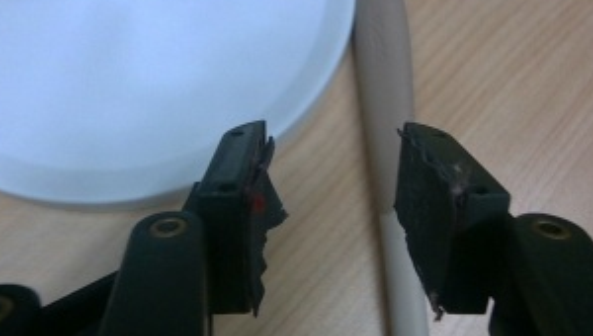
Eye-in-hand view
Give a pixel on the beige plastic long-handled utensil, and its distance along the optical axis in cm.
[390, 93], 18 centimeters
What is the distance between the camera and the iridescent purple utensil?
Not visible.
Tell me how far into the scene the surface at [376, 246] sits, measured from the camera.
17 centimeters.
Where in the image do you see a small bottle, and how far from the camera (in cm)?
Not in the image.
